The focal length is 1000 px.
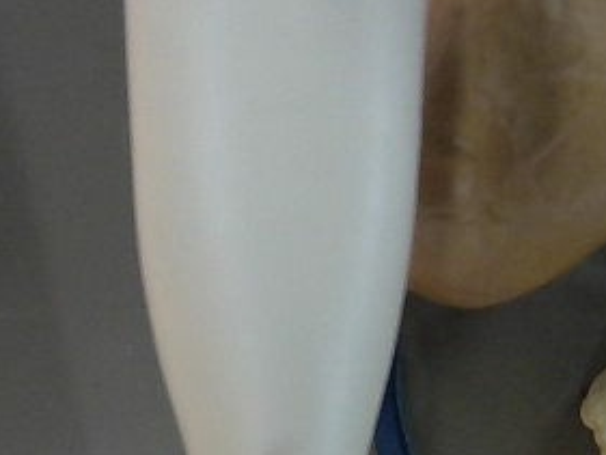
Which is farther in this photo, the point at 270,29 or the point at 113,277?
the point at 113,277

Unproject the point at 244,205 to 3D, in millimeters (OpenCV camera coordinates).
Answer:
(-7, -3, 129)

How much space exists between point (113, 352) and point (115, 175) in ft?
0.136

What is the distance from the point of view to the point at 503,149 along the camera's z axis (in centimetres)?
19.1

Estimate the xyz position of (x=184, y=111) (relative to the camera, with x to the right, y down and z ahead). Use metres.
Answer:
(-0.015, -0.015, 0.129)

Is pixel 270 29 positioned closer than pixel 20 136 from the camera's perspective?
Yes

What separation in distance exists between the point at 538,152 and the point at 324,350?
76 mm

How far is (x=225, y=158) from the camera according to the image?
0.128m

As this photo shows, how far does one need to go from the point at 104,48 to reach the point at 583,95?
0.350 feet

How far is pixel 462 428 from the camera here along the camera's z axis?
0.809ft

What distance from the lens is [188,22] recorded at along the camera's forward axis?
0.417ft

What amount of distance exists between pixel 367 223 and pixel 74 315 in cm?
11.5

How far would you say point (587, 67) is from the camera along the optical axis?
0.190 m

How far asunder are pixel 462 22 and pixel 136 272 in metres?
0.092

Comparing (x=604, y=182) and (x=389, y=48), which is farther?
(x=604, y=182)

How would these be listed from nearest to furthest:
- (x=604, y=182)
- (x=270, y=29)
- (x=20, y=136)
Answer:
(x=270, y=29) < (x=604, y=182) < (x=20, y=136)

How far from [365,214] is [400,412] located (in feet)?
0.394

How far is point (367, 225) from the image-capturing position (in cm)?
13.3

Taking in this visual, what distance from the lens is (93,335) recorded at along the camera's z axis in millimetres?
229

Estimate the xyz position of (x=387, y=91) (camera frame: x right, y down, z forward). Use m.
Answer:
(0.011, -0.017, 0.132)

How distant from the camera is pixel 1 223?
0.226 m

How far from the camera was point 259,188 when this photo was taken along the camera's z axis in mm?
128

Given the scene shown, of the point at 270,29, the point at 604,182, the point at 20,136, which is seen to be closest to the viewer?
the point at 270,29
